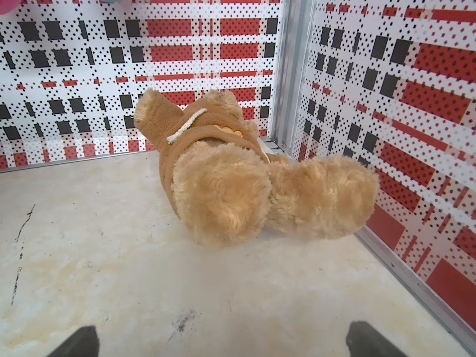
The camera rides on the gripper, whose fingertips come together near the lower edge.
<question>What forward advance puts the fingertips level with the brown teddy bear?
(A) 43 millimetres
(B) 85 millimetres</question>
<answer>(B) 85 millimetres</answer>
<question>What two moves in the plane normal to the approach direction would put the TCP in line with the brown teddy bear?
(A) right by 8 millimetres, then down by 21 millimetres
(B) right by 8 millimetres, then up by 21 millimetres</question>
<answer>(B) right by 8 millimetres, then up by 21 millimetres</answer>
